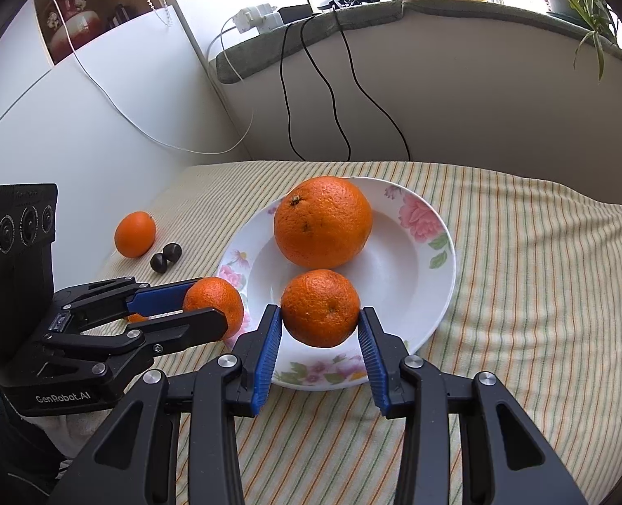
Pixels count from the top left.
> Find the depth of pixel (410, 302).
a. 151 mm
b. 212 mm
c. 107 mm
a
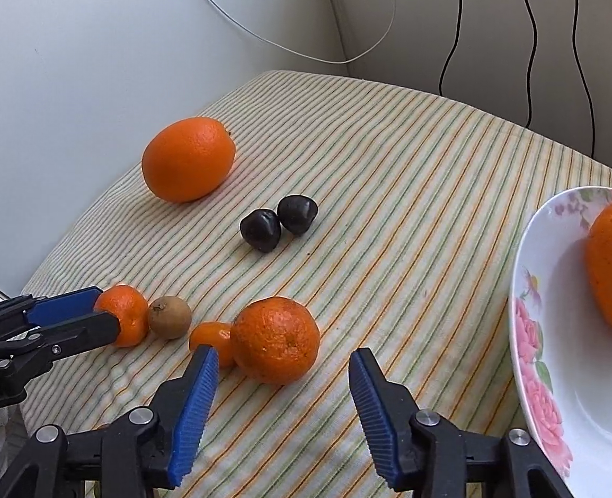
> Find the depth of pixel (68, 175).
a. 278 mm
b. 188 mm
a
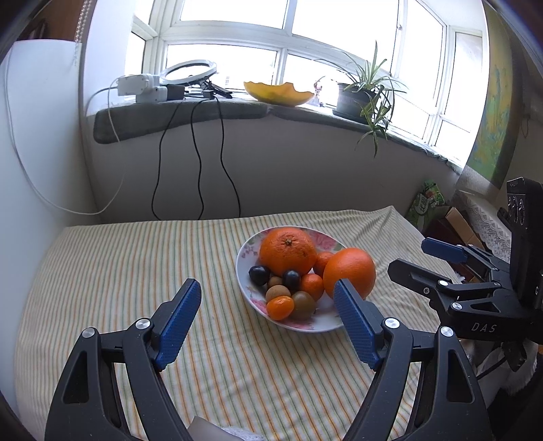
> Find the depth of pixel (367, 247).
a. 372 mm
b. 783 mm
a
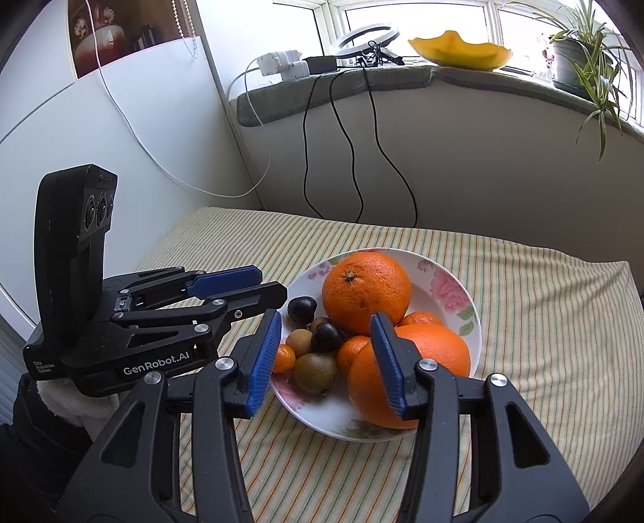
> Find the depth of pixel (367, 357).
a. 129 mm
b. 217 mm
a
